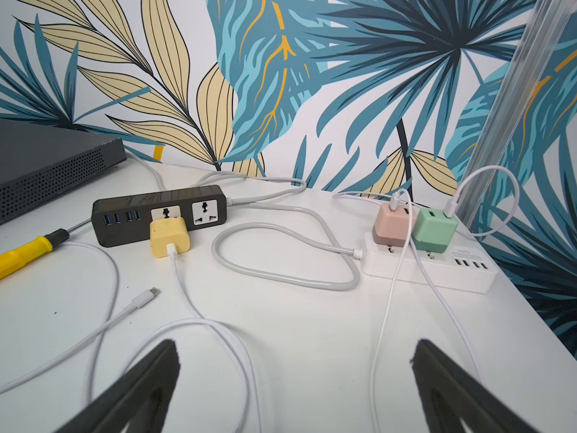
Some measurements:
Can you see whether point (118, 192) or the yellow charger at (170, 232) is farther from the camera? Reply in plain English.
It would be point (118, 192).
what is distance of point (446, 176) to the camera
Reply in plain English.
50.5 centimeters or so.
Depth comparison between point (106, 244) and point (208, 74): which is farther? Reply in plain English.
Looks like point (208, 74).
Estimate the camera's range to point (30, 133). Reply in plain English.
It's 46.8 centimeters away.
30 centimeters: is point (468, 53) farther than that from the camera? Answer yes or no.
Yes
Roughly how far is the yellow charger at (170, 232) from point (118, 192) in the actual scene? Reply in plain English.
About 20.9 centimeters, straight-line.
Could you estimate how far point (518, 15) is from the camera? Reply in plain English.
About 37.7 centimeters.
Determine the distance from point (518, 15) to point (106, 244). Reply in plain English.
The distance is about 68.8 centimeters.
